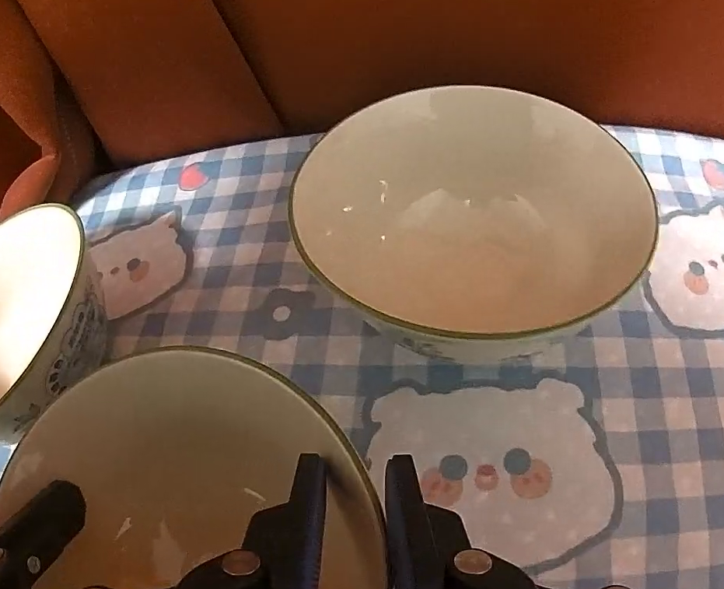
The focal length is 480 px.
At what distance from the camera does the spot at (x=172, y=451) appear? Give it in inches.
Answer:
5.2 inches.
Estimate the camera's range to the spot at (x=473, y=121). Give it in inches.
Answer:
7.4 inches.
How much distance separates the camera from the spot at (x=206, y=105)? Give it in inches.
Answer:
10.8 inches.
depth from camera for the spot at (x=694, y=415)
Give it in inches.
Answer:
6.3 inches.
